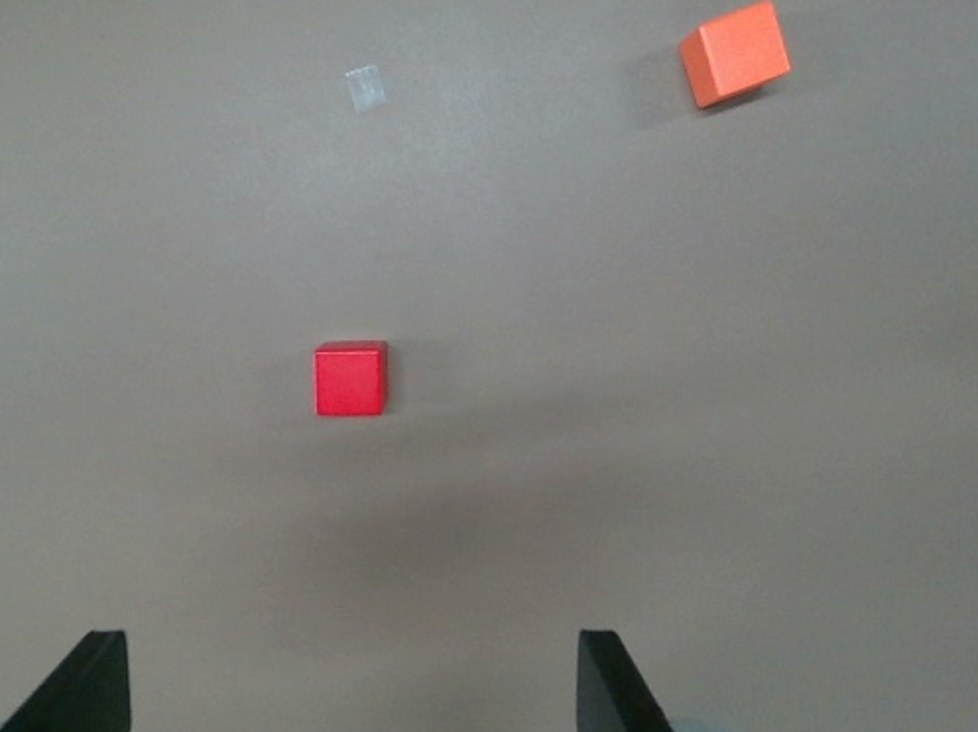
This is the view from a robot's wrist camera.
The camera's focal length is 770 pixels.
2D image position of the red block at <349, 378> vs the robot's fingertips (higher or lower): higher
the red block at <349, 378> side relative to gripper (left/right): left
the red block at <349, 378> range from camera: 54.5 centimetres
